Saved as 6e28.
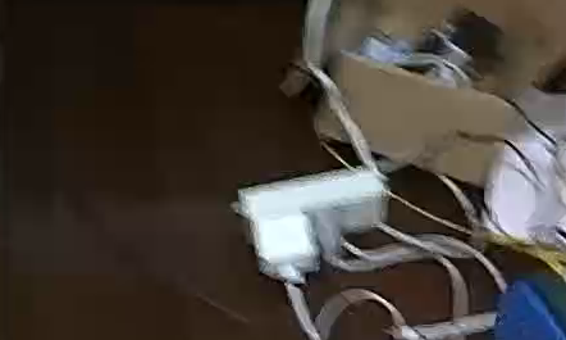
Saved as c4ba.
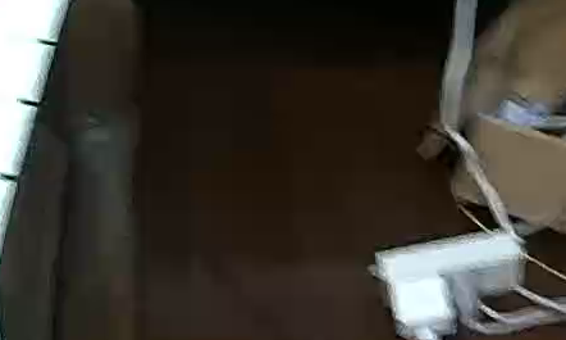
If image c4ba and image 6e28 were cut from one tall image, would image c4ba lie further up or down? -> Up
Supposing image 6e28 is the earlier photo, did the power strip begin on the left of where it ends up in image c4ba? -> Yes
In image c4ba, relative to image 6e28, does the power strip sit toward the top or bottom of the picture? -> Bottom
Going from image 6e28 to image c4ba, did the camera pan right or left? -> Left
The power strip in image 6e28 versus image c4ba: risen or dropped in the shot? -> Risen
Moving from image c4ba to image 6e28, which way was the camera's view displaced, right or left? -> Right
